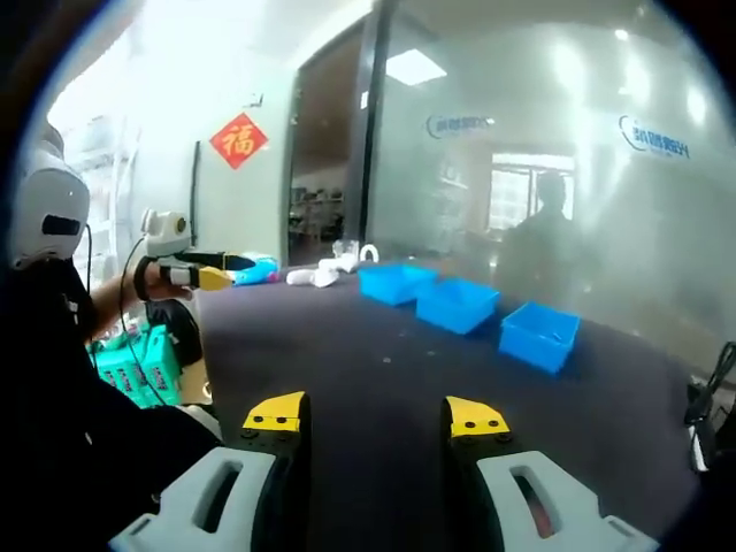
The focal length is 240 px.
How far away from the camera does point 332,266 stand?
0.749 m

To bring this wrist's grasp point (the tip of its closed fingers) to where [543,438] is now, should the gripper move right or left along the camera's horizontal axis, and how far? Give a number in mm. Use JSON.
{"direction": "right", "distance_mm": 155}

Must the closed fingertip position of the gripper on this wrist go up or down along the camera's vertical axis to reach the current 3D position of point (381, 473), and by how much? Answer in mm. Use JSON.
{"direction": "down", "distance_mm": 98}

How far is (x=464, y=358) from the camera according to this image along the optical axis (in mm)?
330

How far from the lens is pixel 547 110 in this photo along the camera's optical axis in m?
0.423

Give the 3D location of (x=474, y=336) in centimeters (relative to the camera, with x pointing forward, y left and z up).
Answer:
(39.7, -16.2, -9.2)

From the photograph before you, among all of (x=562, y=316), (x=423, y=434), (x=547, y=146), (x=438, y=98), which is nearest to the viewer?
(x=423, y=434)

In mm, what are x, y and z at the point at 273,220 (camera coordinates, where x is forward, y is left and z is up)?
(1628, 797, 467)

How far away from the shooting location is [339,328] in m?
0.401

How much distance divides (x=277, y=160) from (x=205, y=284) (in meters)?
1.645

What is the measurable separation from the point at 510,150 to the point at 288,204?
1.550 m

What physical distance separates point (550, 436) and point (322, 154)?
1.604 meters

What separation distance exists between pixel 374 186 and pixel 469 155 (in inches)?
17.43

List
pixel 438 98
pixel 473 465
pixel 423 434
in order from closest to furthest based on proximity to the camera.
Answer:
pixel 473 465 < pixel 423 434 < pixel 438 98

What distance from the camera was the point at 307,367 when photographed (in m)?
0.287

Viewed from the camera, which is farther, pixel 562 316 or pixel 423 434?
pixel 562 316

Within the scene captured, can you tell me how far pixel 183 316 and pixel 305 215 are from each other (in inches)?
44.26

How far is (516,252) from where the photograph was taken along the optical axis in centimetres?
60.2

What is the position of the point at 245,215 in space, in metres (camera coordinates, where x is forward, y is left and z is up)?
(1.495, 0.968, 0.485)

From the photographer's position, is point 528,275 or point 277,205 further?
point 277,205

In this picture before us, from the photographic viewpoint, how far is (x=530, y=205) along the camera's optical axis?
54.5 cm

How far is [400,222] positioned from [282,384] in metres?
0.758

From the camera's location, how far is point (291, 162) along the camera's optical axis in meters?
1.570

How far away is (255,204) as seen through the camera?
1.516 meters

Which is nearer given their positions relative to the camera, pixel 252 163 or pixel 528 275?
pixel 528 275

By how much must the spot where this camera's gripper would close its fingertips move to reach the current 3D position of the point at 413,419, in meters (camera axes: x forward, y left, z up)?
(0.090, -0.021, -0.081)

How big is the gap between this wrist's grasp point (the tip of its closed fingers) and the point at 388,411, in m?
0.127
